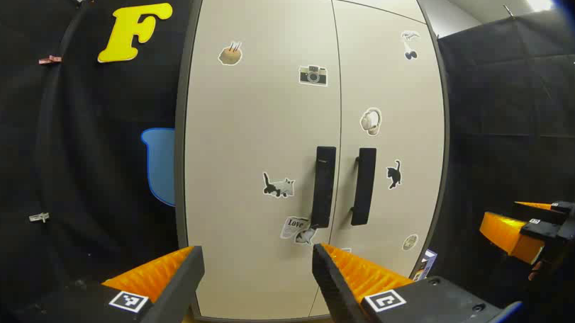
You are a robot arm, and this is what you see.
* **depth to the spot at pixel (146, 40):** 23.4 in.
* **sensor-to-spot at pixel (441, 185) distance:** 15.8 in.
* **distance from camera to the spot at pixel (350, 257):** 5.1 in.
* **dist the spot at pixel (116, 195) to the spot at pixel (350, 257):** 32.7 in.
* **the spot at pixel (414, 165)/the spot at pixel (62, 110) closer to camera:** The spot at pixel (414, 165).
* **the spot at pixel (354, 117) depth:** 14.7 in.
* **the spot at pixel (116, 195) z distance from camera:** 25.3 in.
